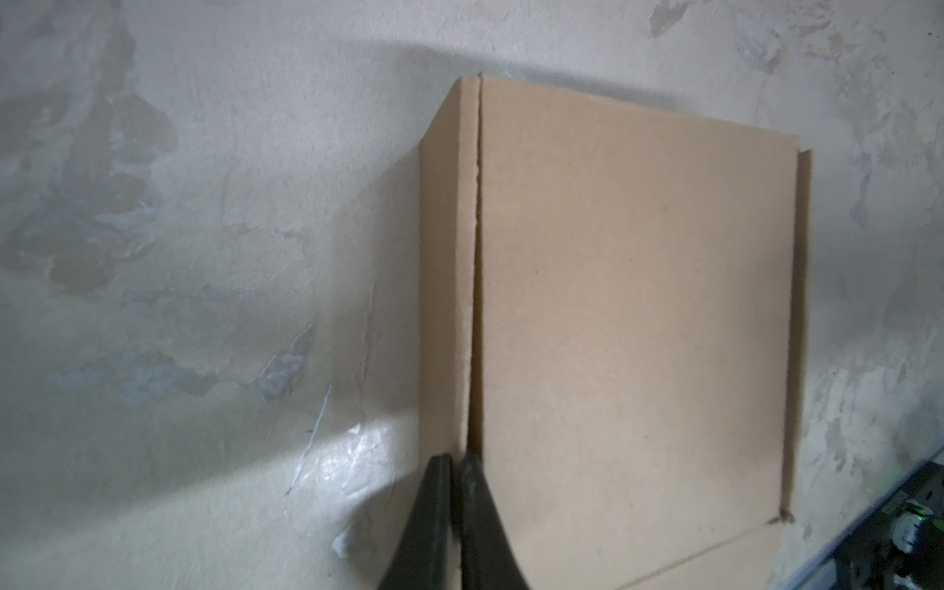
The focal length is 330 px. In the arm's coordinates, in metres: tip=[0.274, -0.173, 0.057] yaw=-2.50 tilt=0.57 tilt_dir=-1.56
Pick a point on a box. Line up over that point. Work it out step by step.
Box: at (614, 222)
Where the gripper would land: (412, 417)
Offset right in the image: about 0.054 m
Offset up in the image: about 0.069 m
Image right, in the arm's axes = (cos(yaw), sin(yaw)) = (cos(-2.50), sin(-2.50)) = (-0.801, -0.598)
Image up, in the arm's axes = (-sin(yaw), cos(yaw)) = (0.598, -0.801)
Move = offset right * image right + offset up * image up = 0.054 * (-0.801, -0.598) + 0.069 * (0.598, -0.801) = (-0.002, -0.088) m
Goal = tip + move = (0.274, -0.173) + (-0.002, -0.088) = (0.272, -0.261) m
Distance to move = sqrt((-0.002)^2 + (-0.088)^2) = 0.088 m
Already lined up (within 0.02 m)? 0.088 >= 0.02, so no
